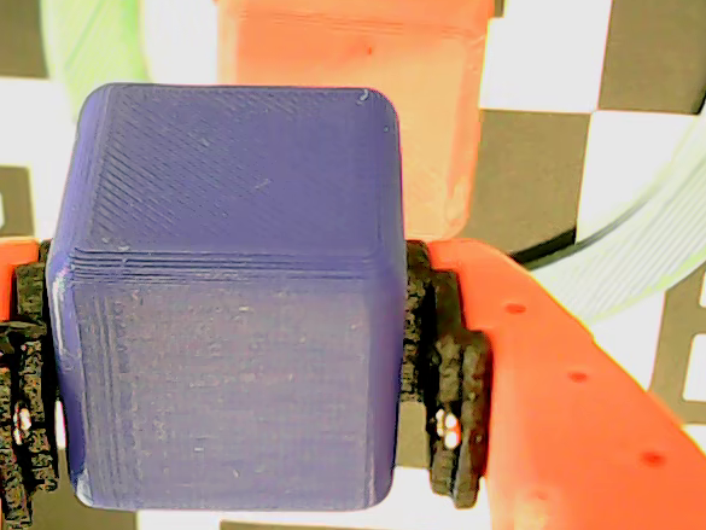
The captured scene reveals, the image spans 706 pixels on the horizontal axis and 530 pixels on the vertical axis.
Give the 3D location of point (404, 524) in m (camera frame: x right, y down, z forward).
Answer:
(0.007, 0.035, 0.106)

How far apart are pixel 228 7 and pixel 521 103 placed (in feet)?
0.100

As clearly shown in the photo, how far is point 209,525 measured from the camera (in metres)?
0.109

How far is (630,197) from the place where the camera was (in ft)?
0.268

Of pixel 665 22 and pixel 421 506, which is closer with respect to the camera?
pixel 665 22

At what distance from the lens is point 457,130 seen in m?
0.079

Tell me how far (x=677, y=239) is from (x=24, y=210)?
7.3 cm

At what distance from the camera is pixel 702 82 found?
0.252 feet

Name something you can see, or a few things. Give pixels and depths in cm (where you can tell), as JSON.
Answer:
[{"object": "red cube", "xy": [351, 75], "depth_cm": 7.7}, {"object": "blue cube", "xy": [225, 295]}, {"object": "green circle", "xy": [654, 226], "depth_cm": 8.3}]

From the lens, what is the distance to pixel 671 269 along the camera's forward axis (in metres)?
0.085

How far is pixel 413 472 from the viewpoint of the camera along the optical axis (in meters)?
0.102

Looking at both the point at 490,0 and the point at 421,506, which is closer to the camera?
the point at 490,0

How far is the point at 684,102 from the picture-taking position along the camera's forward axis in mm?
78

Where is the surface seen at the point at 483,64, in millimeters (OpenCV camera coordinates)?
(13, -20, 76)

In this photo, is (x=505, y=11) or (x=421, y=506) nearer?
(x=505, y=11)

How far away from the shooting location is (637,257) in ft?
0.276

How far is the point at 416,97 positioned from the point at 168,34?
2.6 centimetres
